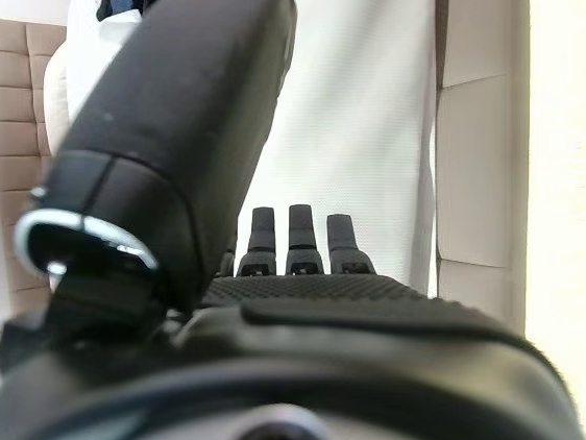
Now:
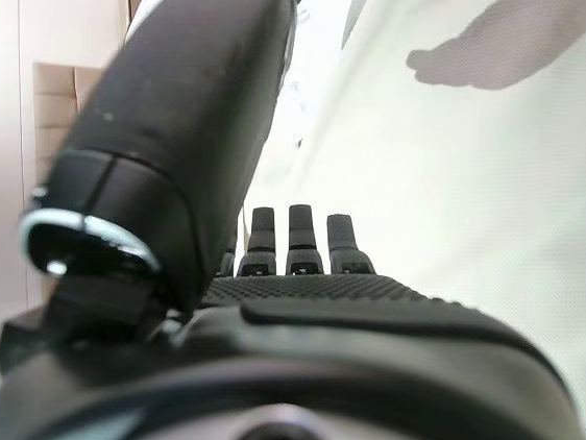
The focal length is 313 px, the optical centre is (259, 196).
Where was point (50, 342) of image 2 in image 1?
on the gripper
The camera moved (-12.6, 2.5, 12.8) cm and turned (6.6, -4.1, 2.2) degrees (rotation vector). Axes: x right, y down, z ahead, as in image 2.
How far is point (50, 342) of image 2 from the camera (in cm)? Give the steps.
Same point in image 1: it moves with the camera, so can't triangulate
Depth ≈ 5.2 cm
